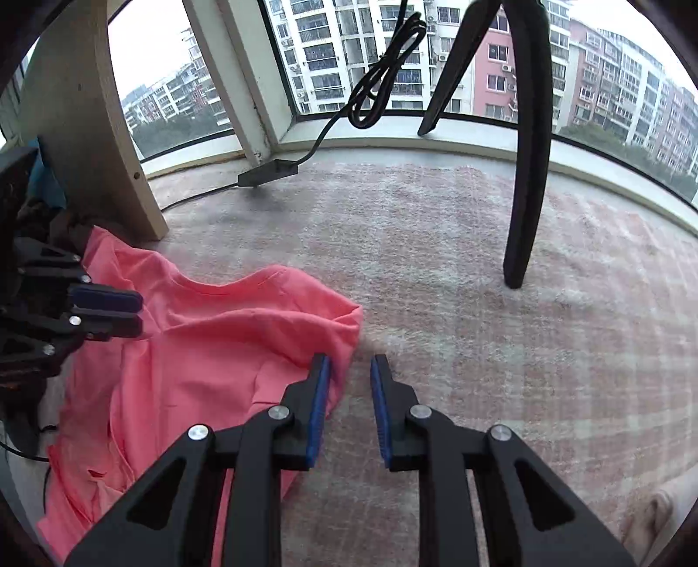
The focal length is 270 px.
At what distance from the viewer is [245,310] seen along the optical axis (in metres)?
0.137

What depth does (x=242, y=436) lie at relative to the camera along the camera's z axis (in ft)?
0.213

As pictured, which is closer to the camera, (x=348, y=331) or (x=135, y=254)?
(x=348, y=331)

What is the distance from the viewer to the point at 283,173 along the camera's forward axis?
20.9 cm

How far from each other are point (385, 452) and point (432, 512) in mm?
28

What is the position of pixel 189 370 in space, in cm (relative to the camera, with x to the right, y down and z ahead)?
(-9.8, 4.8, 13.7)

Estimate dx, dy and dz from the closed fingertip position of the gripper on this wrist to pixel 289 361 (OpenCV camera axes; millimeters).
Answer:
(-32, 0, 6)

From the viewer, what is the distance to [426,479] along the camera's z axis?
55 millimetres

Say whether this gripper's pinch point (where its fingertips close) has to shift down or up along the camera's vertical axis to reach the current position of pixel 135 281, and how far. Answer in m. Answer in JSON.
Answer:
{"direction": "up", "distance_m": 0.044}

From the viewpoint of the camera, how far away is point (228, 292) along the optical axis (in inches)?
6.25

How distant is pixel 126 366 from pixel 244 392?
97 mm

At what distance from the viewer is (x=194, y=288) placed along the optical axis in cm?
16.3

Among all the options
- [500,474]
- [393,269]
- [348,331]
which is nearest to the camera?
[500,474]

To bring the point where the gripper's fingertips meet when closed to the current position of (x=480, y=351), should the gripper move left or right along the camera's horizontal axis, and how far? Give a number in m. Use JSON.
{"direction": "right", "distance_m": 0.072}

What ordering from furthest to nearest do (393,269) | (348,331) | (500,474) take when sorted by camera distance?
(393,269)
(348,331)
(500,474)

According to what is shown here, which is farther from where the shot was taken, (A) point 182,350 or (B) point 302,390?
(A) point 182,350

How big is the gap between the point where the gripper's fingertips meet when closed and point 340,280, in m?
0.061

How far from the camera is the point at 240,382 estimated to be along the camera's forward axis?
13.1 centimetres

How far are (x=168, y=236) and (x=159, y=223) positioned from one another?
0.018m

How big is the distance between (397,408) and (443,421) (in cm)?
1.8

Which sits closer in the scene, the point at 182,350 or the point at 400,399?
the point at 400,399

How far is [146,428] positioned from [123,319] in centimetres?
7.3

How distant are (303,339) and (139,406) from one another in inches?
4.78

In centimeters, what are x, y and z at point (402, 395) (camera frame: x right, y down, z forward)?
(1.9, 3.8, 9.2)

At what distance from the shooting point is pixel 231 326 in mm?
140

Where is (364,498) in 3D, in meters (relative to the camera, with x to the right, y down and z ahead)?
(0.007, 0.104, 0.106)

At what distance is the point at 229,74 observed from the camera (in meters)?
0.181
